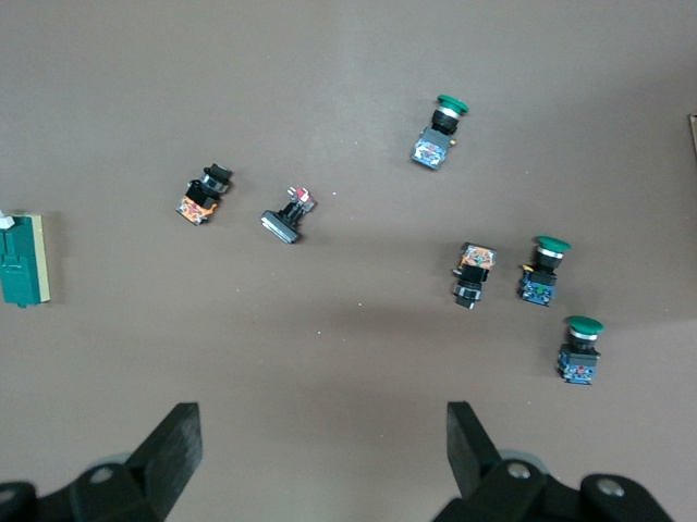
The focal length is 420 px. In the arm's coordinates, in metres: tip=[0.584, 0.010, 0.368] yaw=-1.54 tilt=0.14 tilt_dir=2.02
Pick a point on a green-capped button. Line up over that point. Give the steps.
Green-capped button: pixel (584, 325)
Going straight down, the gripper lands at: (378, 257)
Offset right in the image ≈ 0.249 m
Offset up in the image ≈ -0.077 m
Image right, in the arm's axes = (cos(yaw), sin(yaw)) = (cos(-1.54), sin(-1.54)) = (0.031, -1.000)
Image up, in the arm's axes = (-sin(yaw), cos(yaw)) = (1.000, 0.031)
Move = offset right · image right + offset up · image up = 0.249 · (0.031, -1.000) + (-0.077) · (1.000, 0.031) = (-0.069, -0.251) m
Target = tip + move = (0.584, 0.010) + (-0.069, -0.251) = (0.515, -0.241) m
Distance to move = √((-0.069)² + (-0.251)²) = 0.260 m
Already lined up (within 0.02 m)? 0.260 ≥ 0.02, so no
